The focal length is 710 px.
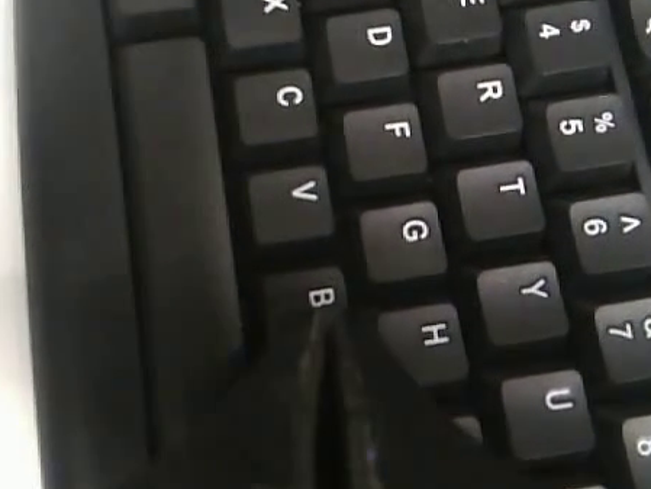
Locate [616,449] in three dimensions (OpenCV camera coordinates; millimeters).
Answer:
(49, 34, 124)

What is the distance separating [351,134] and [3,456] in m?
0.088

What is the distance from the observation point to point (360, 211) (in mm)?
129

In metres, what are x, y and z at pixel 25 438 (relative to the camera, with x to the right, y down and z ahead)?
(-0.056, 0.036, 0.137)

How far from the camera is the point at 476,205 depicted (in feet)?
0.423

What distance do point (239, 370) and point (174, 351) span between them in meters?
0.012

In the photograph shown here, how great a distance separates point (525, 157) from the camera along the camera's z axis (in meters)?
0.133

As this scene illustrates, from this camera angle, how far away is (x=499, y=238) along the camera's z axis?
0.421 ft

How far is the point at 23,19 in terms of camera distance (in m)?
0.138

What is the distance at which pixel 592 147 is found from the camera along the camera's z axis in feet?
0.430

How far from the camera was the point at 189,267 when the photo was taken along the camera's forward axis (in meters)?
0.127

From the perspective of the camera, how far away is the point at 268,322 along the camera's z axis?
4.93 inches

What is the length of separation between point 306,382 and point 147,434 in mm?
46

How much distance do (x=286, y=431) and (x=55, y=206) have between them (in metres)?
0.075

